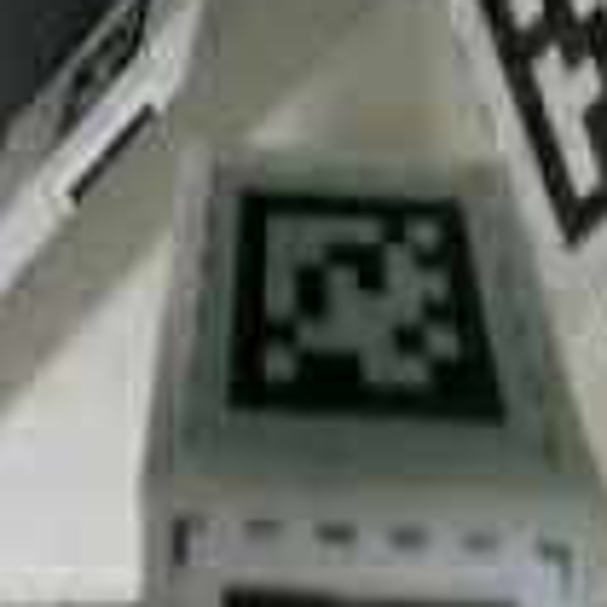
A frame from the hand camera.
Operator: Pixel (494, 540) or pixel (552, 228): which one is nearer the camera?
Robot: pixel (494, 540)
Operator: Going by depth from the camera, is pixel (43, 268) the nearer one relative to pixel (49, 130)?
Robot: yes
Operator: Please determine whether pixel (401, 216) is closer to the camera than pixel (83, 286).
Robot: yes
Operator: Report the point-to-point distance between pixel (494, 540) and pixel (401, 216).
Robot: about 2.1 cm
Operator: What's the distance from my viewpoint to pixel (291, 349)?
Robot: about 6.7 cm
Operator: What's the 3D distance pixel (552, 228) to pixel (83, 286)?
Robot: about 5.4 cm
